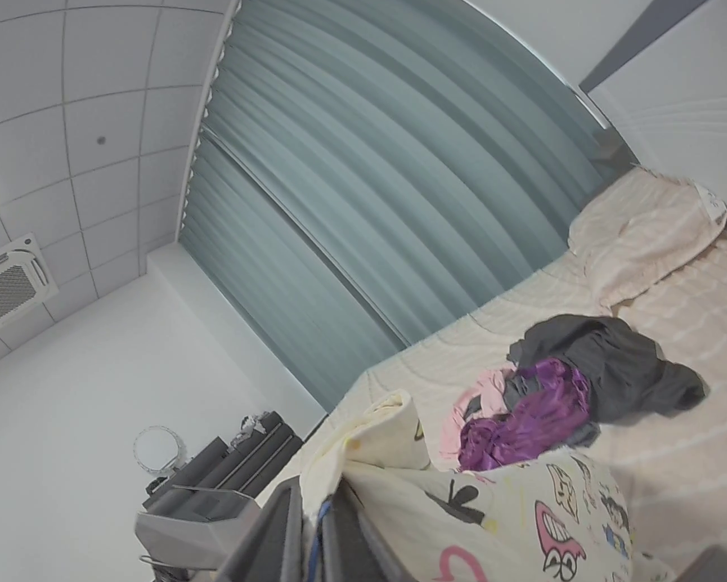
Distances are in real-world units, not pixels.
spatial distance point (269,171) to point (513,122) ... 65.4 in
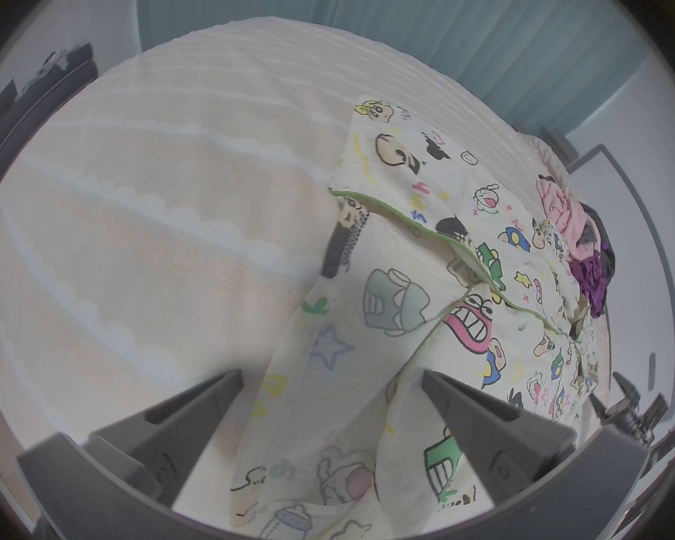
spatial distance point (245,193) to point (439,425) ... 6.8 in
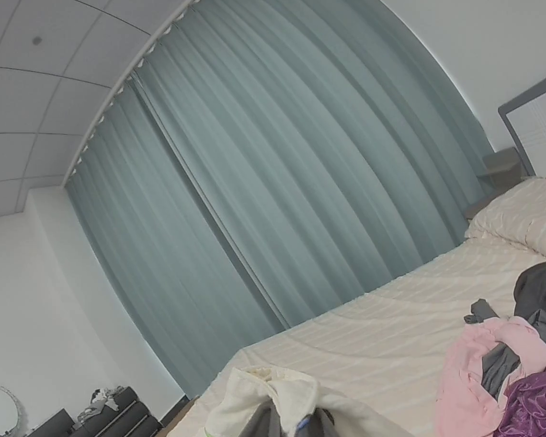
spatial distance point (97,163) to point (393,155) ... 104.3 in
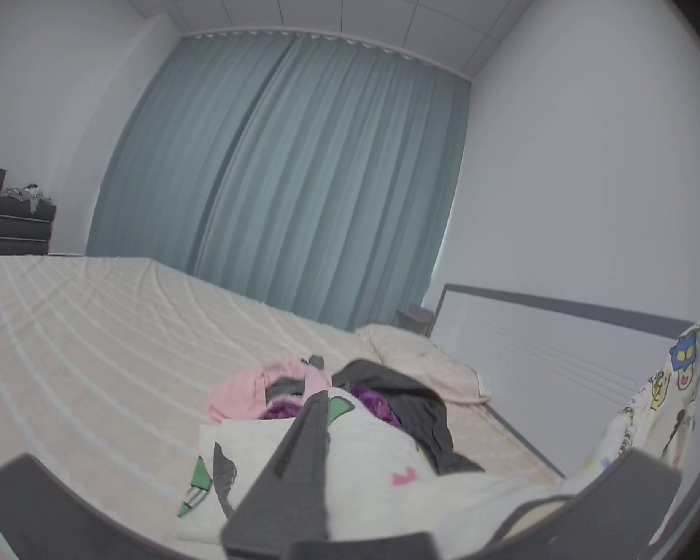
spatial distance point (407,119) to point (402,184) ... 24.1 in
